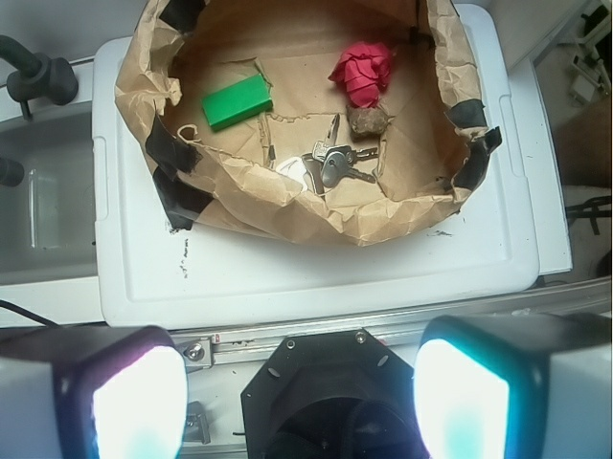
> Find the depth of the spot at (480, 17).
Roughly 12.0 inches from the viewpoint.
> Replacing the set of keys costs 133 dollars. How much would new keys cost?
133 dollars
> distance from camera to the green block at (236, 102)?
It's roughly 11.3 inches from the lens.
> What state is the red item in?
Crumpled up
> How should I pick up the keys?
Grip the bunch firmly and lift slowly so the keys don't snag on the paper.
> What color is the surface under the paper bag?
White
